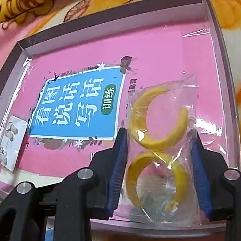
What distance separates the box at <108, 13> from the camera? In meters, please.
0.235 meters

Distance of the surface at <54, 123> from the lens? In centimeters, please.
22.5 centimeters

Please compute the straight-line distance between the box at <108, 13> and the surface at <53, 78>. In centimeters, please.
11.2 centimeters

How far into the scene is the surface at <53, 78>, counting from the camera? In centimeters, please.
26.8 centimeters

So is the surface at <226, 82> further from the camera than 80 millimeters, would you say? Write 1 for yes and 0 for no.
1

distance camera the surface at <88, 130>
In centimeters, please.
20.3 centimeters

